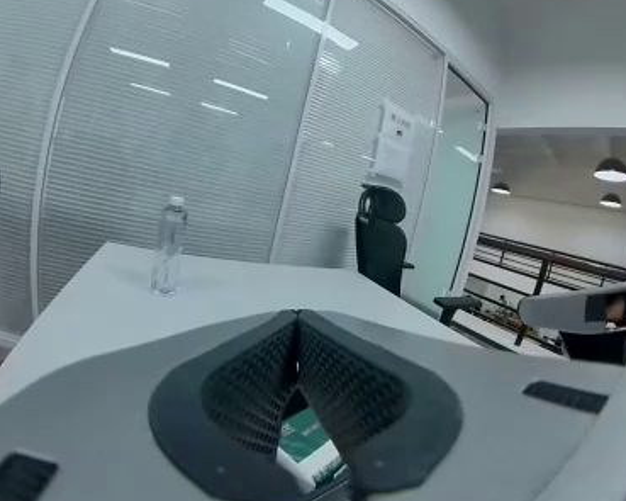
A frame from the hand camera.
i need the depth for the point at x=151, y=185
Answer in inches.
About 36.0 inches from the camera.
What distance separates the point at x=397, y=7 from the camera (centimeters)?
Approximately 117.2 centimeters.
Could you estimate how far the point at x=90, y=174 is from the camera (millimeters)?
About 774 millimeters from the camera.
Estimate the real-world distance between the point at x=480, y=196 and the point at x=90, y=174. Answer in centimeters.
approx 296.0 centimeters
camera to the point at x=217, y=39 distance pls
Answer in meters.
Maybe 0.824 meters.
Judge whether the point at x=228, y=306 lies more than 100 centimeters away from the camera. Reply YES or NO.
NO
